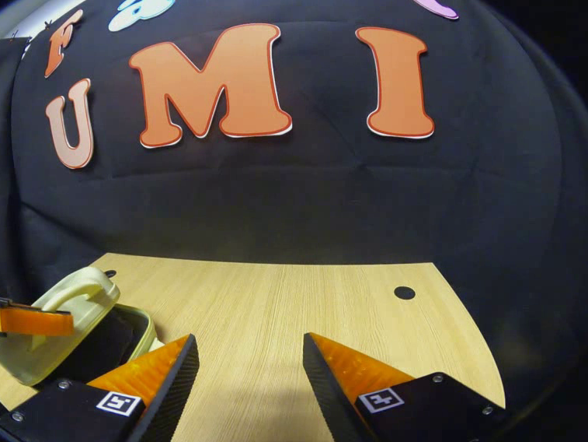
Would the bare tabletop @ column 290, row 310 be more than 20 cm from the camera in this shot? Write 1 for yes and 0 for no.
1

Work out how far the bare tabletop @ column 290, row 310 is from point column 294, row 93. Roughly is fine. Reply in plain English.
Around 49 cm, point to point.

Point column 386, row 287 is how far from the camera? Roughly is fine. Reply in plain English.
Maybe 55 cm.

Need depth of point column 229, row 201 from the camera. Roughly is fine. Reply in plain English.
That's 56 cm.

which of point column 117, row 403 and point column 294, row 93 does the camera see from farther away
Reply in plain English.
Point column 294, row 93 is the more distant one.

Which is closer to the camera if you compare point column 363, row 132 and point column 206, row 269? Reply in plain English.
It's point column 363, row 132.

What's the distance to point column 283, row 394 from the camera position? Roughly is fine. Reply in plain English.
It's about 29 cm away.

